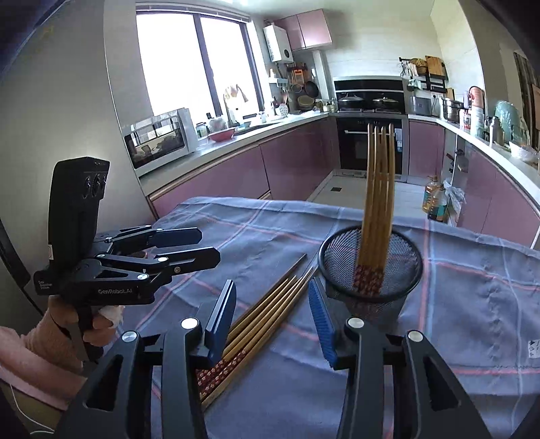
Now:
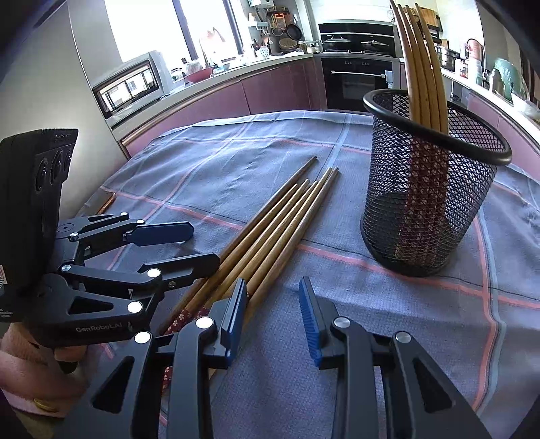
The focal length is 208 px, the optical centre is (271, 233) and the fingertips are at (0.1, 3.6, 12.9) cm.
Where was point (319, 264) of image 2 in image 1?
[291, 337]
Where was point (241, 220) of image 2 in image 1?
[247, 303]
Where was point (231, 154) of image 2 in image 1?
[244, 243]
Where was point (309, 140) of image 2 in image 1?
[304, 236]
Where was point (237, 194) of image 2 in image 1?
[245, 280]
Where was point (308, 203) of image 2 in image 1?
[293, 294]
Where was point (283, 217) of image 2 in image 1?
[275, 303]
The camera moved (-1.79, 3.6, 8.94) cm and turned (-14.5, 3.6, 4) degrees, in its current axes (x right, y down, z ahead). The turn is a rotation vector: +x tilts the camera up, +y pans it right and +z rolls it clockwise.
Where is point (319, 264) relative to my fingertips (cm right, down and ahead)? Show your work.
In image 1: (291, 337)
Lens distortion: small
Corrected for the turn = (291, 337) rotated by (14.5, -3.6, -4) degrees = (282, 276)
Disparity in x = 282 − 319 = -37 px
Pixels from centre = 282 − 271 = 11 px
Depth = (focal length × move right − pixels from centre × move ahead) ÷ disparity = (208 × (-1.79) − 11 × 8.94) ÷ (-37) = (-372.32 − 98.34) ÷ (-37) = -470.66 ÷ (-37) = 12.7 cm
Right of the camera = (x − centre x) × depth ÷ focal length = (319 − 271) × 12.7 ÷ 208 = 2.9 cm
Down from the camera = (y − centre y) × depth ÷ focal length = (264 − 233) × 12.7 ÷ 208 = 1.9 cm
Offset = (right, down, depth) − fingertips = (2.9, 1.9, 12.7) − (0.1, 3.6, 12.9) = (2.8, -1.7, -0.2) cm
Would the fingertips close on that exact spot? maybe
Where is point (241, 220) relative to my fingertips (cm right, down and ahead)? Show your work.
In image 1: (247, 303)
Lens distortion: too large to triangulate
Estimated depth ≈ 17.8 cm
Right of the camera = (x − centre x) × depth ÷ focal length = (241 − 271) × 17.8 ÷ 208 = -2.6 cm
Down from the camera = (y − centre y) × depth ÷ focal length = (220 − 233) × 17.8 ÷ 208 = -1.1 cm
Offset = (right, down, depth) − fingertips = (-2.6, -1.1, 17.8) − (0.1, 3.6, 12.9) = (-2.7, -4.7, 4.9) cm
Would the fingertips close on that exact spot? no
